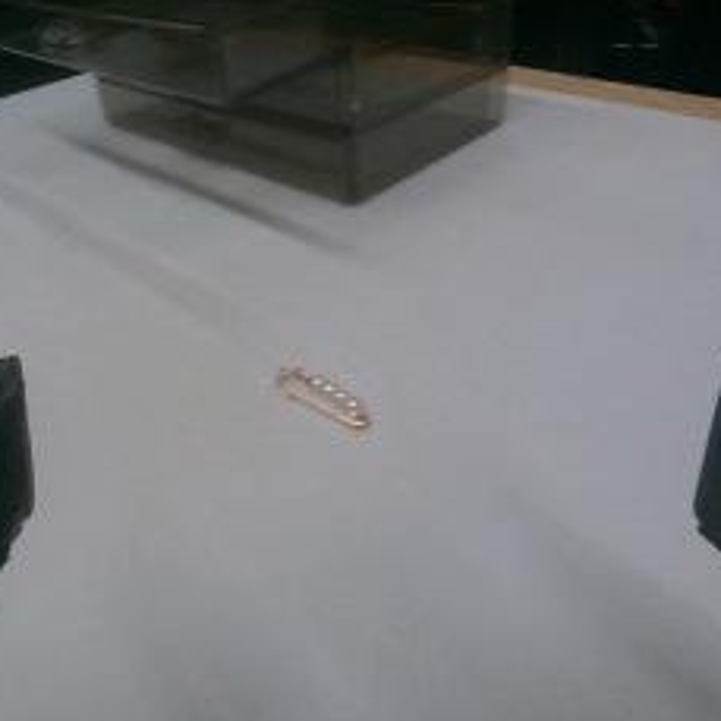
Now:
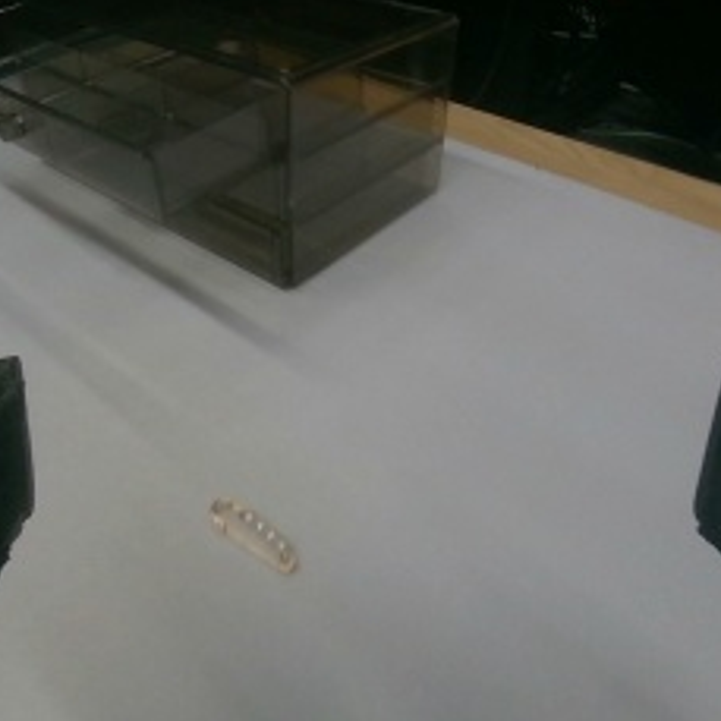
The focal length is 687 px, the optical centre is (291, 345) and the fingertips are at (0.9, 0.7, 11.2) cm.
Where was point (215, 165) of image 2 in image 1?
[276, 55]
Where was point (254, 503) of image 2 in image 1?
[321, 370]
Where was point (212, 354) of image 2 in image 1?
[275, 258]
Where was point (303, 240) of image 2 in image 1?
[366, 157]
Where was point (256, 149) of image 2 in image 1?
[317, 50]
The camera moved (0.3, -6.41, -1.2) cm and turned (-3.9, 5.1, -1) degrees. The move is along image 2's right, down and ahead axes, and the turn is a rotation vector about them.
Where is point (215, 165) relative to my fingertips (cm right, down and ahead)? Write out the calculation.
Same point in image 1: (276, 55)
Lens distortion: small
Corrected for the turn = (276, 55) rotated by (3.9, -5.1, 1) degrees = (219, -4)
Shift in y = -4 - 165 = -169 px
Pixels from centre = -4 - 345 = -349 px
Depth = (focal length · move down - pixels from centre · move ahead) / shift = (687 · (-6.41) - (-349) · (-1.2)) / (-169) = (-4403.67 - 418.8) / (-169) = -4822.47 / (-169) = 28.5 cm
Right of the camera = (x - centre x) · depth / focal length = (215 - 291) · 28.5 / 687 = -3.2 cm
Down from the camera = (y - centre y) · depth / focal length = (165 - 345) · 28.5 / 687 = -7.5 cm
Offset = (right, down, depth) - fingertips = (-3.2, -7.5, 28.5) - (0.9, 0.7, 11.2) = (-4.1, -8.2, 17.3) cm
Is that point where the fingertips would close? no
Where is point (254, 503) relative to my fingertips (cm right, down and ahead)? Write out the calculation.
Same point in image 1: (321, 370)
Lens distortion: small
Corrected for the turn = (321, 370) rotated by (3.9, -5.1, 1) degrees = (260, 323)
Shift in y = 323 - 503 = -180 px
Pixels from centre = 323 - 345 = -22 px
Depth = (focal length · move down - pixels from centre · move ahead) / shift = (687 · (-6.41) - (-22) · (-1.2)) / (-180) = (-4403.67 - 26.4) / (-180) = -4430.07 / (-180) = 24.6 cm
Right of the camera = (x - centre x) · depth / focal length = (254 - 291) · 24.6 / 687 = -1.3 cm
Down from the camera = (y - centre y) · depth / focal length = (503 - 345) · 24.6 / 687 = 5.7 cm
Offset = (right, down, depth) - fingertips = (-1.3, 5.7, 24.6) - (0.9, 0.7, 11.2) = (-2.2, 5.0, 13.4) cm
Is that point where the fingertips would close? no
